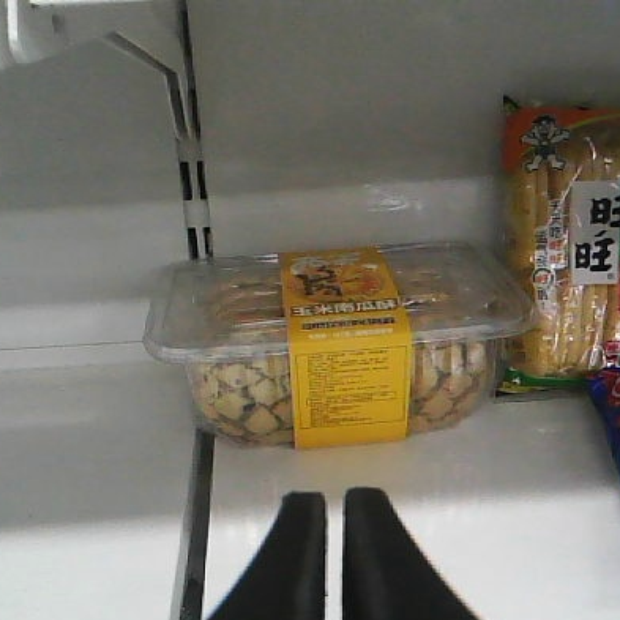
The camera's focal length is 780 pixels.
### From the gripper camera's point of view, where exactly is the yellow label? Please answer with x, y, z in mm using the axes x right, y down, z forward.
(11, -17, 459)

